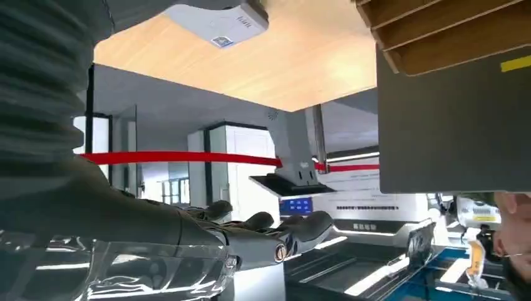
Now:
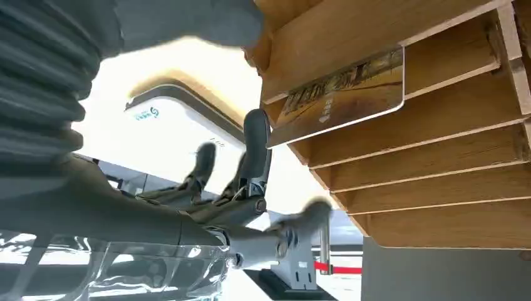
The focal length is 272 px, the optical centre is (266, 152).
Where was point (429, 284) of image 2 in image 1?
[436, 121]
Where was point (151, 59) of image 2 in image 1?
out of view
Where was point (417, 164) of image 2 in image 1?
out of view
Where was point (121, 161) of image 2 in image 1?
[137, 68]
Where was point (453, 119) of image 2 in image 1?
out of view
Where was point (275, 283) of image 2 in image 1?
[281, 183]
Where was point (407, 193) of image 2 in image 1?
[436, 18]
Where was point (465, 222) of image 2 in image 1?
[481, 37]
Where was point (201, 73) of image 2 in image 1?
out of view
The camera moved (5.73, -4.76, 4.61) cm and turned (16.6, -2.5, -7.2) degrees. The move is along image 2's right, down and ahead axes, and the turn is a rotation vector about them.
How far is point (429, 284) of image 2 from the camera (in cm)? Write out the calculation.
Same point in image 1: (436, 121)
Lens distortion: small
Without the rotation = (436, 121) rotated by (-16.6, 2.5, 7.2) degrees = (454, 224)
Shift in y = 224 - 284 = -60 px
Pixels from centre = 224 - 152 = 72 px
Depth = (focal length × move down - pixels from centre × move ahead) / shift = (272 × (-4.76) - 72 × 4.61) / (-60) = (-1294.72 - 331.92) / (-60) = -1626.64 / (-60) = 27.1 cm
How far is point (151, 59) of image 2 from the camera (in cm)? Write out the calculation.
Same point in image 1: out of view, so can't triangulate
Depth by eye ≈ 23.4 cm
